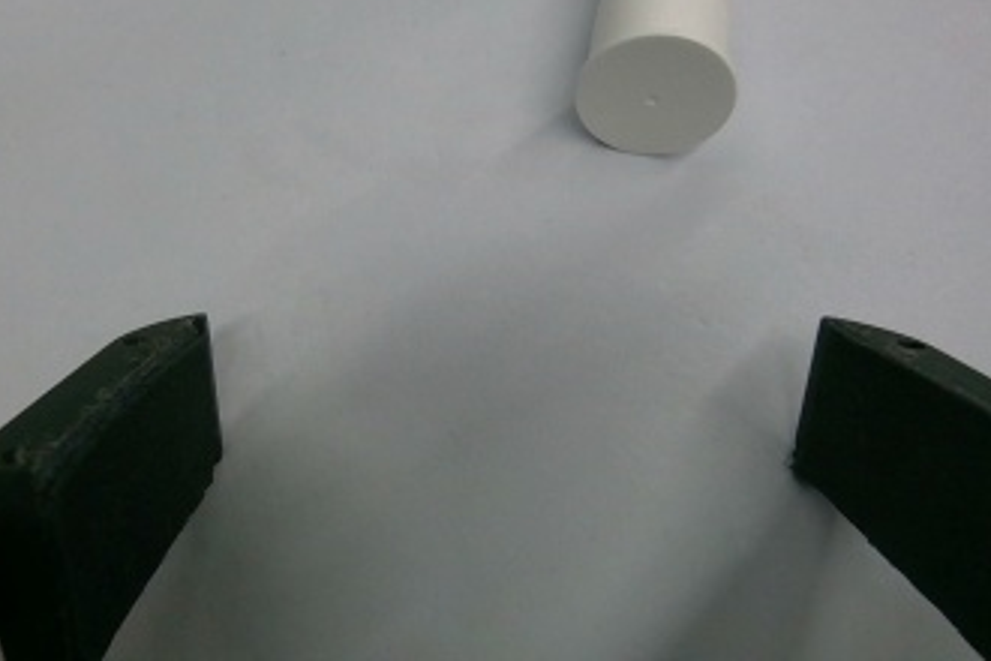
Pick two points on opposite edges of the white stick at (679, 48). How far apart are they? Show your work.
Physical size ≈ 2.2 cm
Edges: (590, 48), (728, 48)
Size in the image = 728 − 590 = 138 px
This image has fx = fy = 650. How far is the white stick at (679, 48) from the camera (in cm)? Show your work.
Distance = focal length × physical size / size in the image = 650 × 2.2 / 138 = 10.4 cm
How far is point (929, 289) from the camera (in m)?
0.113
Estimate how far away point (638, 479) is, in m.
0.099
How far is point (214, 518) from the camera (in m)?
0.098
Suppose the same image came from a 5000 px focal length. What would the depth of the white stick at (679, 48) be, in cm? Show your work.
Distance = focal length × physical size / size in the image = 5000 × 2.2 / 138 = 79.7 cm
